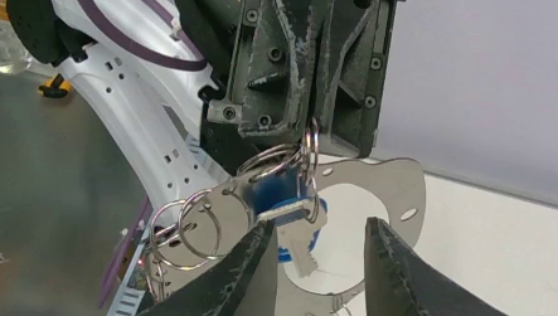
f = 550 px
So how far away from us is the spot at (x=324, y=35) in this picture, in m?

Looks like 0.21 m.

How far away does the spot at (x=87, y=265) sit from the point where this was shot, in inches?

The camera is 27 in from the spot at (x=87, y=265).

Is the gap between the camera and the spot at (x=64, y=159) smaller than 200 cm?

yes

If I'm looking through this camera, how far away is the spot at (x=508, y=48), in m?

It's 0.70 m away.

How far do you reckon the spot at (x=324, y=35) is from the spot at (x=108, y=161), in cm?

About 63 cm apart.

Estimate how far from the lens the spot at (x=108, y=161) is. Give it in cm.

I'd say 78 cm.

